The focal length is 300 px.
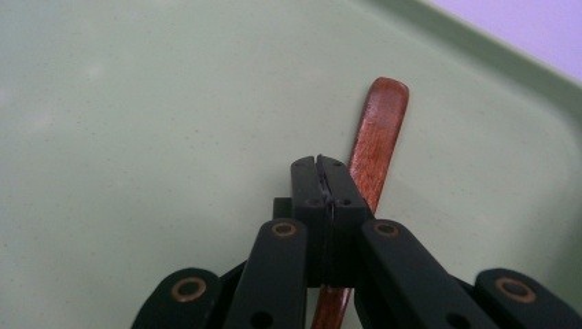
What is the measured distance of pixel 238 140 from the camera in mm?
124

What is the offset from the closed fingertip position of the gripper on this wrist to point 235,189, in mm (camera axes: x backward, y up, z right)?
(-6, -4, -31)

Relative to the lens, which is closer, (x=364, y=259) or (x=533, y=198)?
(x=364, y=259)

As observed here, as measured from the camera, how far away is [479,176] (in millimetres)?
116

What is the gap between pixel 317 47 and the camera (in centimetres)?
13.5

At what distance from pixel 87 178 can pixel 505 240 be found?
164 mm

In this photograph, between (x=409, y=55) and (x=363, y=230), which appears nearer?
(x=363, y=230)

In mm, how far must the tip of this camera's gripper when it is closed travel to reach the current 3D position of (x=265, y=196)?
20

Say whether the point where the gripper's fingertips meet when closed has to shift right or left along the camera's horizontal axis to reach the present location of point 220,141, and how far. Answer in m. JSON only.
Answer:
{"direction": "left", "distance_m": 0.038}

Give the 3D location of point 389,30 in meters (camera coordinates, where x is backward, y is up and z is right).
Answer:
(-0.136, 0.061, 0.045)

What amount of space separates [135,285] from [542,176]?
0.525ft

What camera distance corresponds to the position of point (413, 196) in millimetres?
114

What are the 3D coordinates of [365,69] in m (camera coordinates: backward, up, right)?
(-0.131, 0.042, 0.033)

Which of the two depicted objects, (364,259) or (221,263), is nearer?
(364,259)

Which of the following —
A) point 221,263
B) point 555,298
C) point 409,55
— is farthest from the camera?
point 409,55

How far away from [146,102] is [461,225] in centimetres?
13.8

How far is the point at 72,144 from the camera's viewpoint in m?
0.126

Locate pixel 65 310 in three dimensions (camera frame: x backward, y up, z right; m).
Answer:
(-0.108, -0.053, -0.082)

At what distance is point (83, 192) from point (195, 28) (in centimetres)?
8.8

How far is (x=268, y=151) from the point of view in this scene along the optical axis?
0.122m

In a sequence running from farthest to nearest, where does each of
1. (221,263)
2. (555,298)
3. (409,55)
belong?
(409,55) → (221,263) → (555,298)

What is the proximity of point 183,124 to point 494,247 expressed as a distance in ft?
0.428

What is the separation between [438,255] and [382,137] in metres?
0.048

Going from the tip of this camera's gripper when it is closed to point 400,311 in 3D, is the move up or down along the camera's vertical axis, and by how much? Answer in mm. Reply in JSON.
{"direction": "down", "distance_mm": 19}

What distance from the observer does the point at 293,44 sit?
0.136 m

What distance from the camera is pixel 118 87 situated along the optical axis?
0.134 m

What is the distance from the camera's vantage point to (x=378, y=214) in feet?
0.371
